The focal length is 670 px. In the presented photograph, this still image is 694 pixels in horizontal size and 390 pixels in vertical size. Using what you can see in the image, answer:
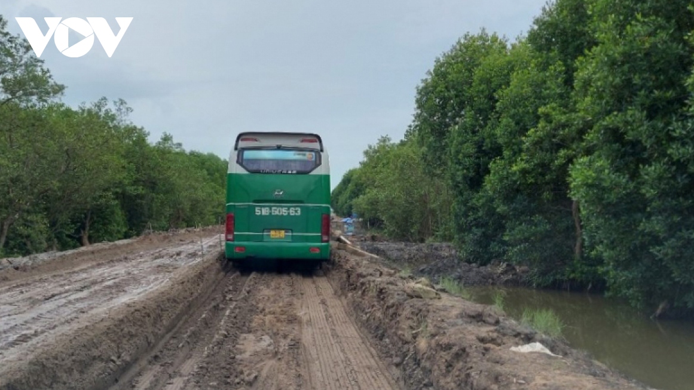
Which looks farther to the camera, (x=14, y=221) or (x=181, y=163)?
(x=181, y=163)

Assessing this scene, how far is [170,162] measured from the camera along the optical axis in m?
55.3

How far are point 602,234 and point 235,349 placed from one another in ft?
25.0

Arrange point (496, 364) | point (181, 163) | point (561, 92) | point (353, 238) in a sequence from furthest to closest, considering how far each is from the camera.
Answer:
point (181, 163), point (353, 238), point (561, 92), point (496, 364)

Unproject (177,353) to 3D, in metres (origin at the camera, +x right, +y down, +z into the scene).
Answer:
(-2.35, 2.20, 9.27)

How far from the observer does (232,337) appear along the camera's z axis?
1013cm

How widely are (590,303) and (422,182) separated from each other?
24.3m

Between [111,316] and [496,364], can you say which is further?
[111,316]

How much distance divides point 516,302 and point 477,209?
606 centimetres

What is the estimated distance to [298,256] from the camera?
18069 mm

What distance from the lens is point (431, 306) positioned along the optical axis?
33.6ft

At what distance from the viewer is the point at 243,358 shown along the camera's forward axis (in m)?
8.76

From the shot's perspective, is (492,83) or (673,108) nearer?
(673,108)

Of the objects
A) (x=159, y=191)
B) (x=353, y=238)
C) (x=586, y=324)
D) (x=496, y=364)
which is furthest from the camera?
(x=159, y=191)

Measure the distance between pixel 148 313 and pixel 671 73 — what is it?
9.85m

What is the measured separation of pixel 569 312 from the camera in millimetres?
16056

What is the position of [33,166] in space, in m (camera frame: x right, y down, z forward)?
(-14.54, -1.33, 30.94)

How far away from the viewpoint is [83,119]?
3762 centimetres

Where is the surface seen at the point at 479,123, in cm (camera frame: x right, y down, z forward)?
(446, -240, 2250)

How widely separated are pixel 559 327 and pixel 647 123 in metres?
3.87

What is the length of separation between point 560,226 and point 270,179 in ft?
27.0

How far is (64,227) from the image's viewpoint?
1544 inches

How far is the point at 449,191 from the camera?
26.3m
